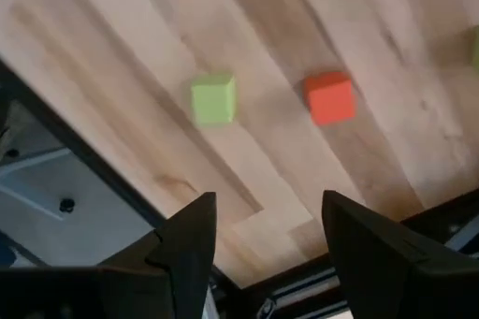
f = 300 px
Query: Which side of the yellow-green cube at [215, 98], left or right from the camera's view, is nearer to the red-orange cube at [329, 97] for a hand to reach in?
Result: right
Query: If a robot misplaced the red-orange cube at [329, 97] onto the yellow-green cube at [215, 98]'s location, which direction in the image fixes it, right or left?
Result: right
